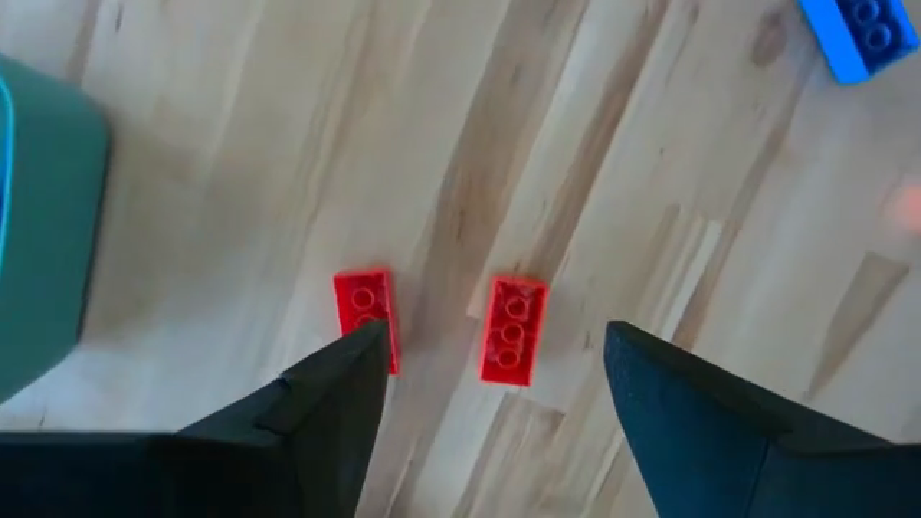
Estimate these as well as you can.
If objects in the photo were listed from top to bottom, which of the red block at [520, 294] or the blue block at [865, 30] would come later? the red block
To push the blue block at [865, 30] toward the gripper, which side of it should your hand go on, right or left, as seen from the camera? right
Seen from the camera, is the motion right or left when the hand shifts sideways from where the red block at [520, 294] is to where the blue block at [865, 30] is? right
